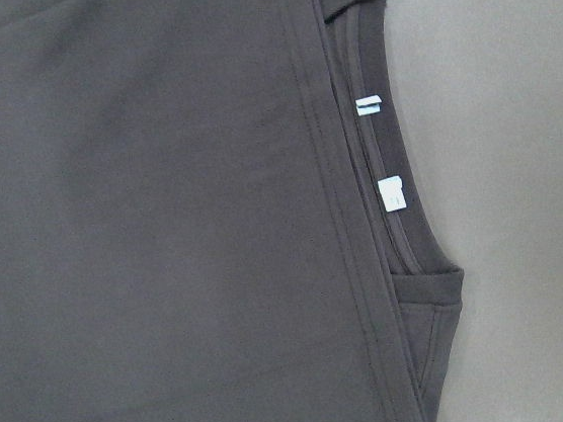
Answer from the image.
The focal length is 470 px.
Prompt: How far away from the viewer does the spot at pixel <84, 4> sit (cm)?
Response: approximately 30.6 cm

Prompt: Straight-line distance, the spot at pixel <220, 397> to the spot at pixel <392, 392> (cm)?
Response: approximately 10.8 cm

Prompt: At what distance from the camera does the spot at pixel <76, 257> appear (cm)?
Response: approximately 31.2 cm

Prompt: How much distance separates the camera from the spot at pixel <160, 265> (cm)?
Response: approximately 30.2 cm

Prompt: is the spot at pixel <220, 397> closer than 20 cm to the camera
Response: no

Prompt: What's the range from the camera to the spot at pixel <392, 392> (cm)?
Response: approximately 28.1 cm

